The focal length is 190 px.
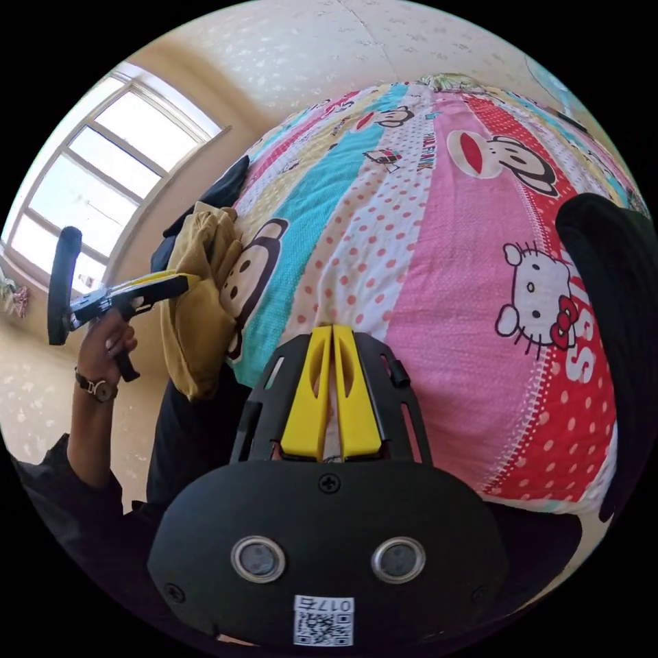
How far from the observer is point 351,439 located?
0.06 m

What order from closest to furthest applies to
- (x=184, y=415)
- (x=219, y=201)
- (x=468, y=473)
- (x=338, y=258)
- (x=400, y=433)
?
(x=400, y=433) → (x=468, y=473) → (x=338, y=258) → (x=184, y=415) → (x=219, y=201)

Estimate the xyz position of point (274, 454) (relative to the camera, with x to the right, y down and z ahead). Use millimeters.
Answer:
(-19, 41, 58)

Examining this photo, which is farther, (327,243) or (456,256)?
(327,243)

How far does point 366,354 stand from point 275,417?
0.06m

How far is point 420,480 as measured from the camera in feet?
0.14

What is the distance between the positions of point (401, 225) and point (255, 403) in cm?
17.5

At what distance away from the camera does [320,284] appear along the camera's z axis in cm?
16.3

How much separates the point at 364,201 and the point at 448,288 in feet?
0.46

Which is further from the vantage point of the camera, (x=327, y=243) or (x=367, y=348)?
(x=327, y=243)

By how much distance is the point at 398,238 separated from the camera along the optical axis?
0.472ft

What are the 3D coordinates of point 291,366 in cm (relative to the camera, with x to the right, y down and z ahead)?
(-1.8, 1.4, 9.1)

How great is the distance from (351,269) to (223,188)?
0.63 m

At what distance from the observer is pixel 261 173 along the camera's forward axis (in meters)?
0.47

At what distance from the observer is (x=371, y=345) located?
104 mm

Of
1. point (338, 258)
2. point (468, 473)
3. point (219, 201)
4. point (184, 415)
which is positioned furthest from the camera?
point (219, 201)

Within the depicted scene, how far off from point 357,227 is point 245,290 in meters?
0.15

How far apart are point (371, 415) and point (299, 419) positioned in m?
0.03

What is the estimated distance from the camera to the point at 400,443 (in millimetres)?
59

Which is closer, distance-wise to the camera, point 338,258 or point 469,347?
point 469,347

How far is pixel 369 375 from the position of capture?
86 millimetres

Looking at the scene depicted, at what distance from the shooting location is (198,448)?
25.0cm

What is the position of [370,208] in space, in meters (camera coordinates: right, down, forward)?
(0.044, -0.134, 0.172)
